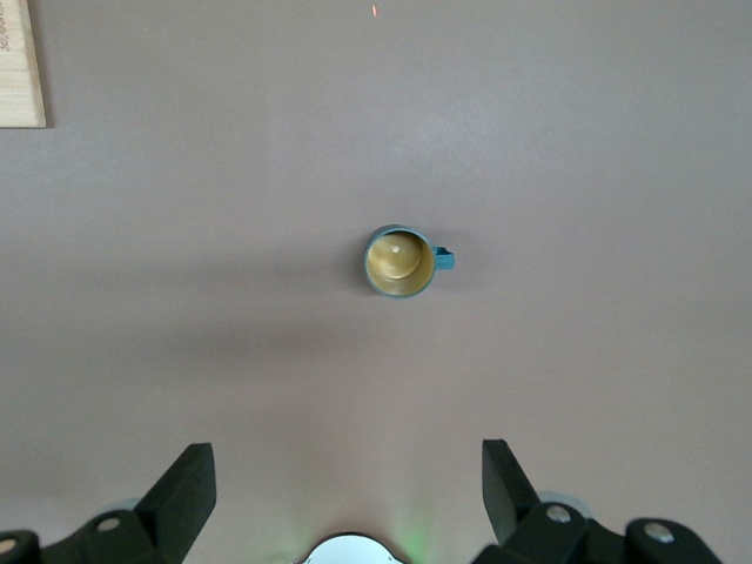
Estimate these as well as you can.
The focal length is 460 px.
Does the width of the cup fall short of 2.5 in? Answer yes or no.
no
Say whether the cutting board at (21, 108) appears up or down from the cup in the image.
up
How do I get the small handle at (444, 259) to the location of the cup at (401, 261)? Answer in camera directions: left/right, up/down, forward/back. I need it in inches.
2.1 in left, then 0.1 in down, then 1.4 in forward
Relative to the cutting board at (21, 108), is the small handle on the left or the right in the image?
right
